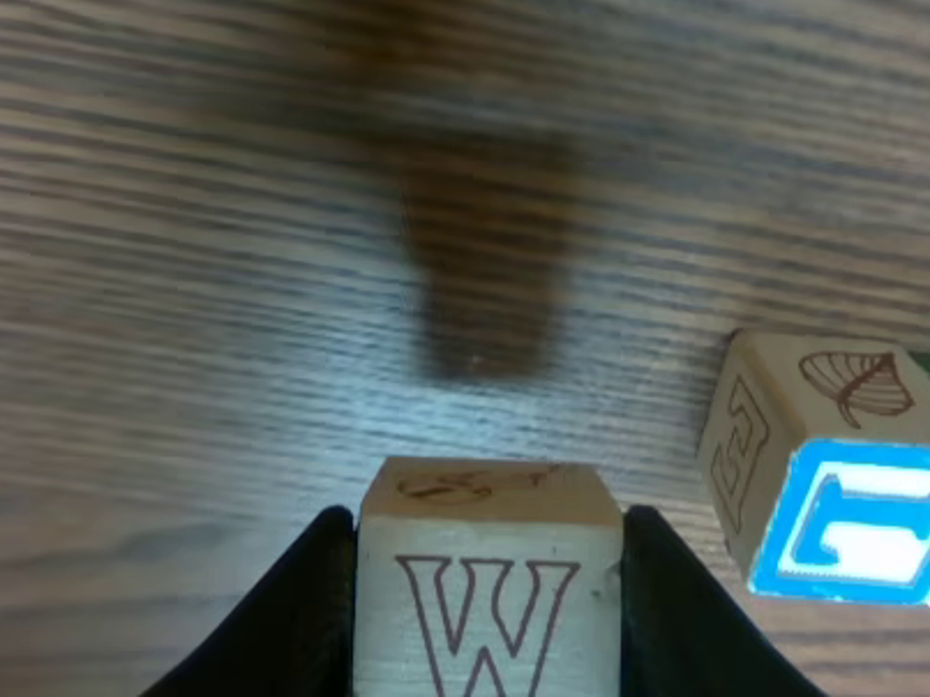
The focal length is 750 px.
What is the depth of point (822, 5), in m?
0.10
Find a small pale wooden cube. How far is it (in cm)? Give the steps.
Position in the image: (490, 534)
Opposite edges: (357, 576), (618, 581)
Apparent size = √((618 − 357)² + (581 − 576)²) = 261 px
True size ≈ 2.9 cm
Depth = focal length × true size ÷ apparent size = 750 × 2.9 ÷ 261 = 8.3 cm
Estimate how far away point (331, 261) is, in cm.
12.3
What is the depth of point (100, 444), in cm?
13.9
